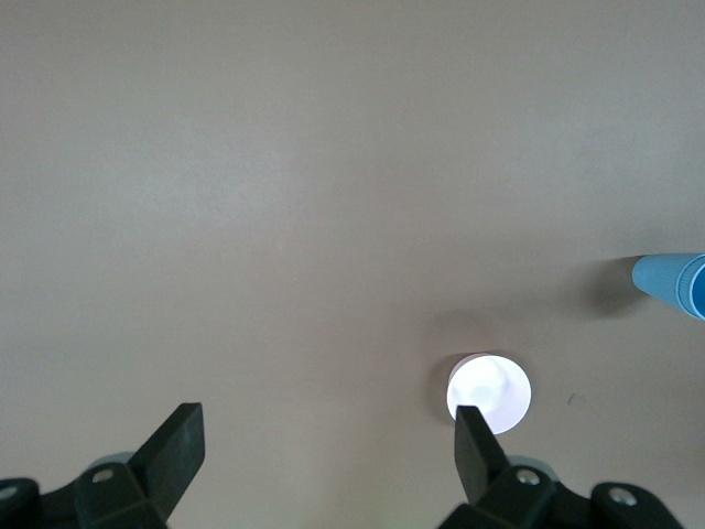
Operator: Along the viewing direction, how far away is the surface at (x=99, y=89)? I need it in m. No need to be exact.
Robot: 0.59 meters
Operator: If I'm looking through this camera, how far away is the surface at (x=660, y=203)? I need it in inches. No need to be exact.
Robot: 24 inches
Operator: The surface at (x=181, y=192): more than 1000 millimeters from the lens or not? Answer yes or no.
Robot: no
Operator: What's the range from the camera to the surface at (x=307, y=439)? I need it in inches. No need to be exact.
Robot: 26 inches
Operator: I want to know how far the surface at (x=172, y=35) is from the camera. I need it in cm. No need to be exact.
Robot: 58 centimeters
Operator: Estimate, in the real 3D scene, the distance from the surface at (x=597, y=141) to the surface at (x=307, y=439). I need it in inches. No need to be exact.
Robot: 24 inches
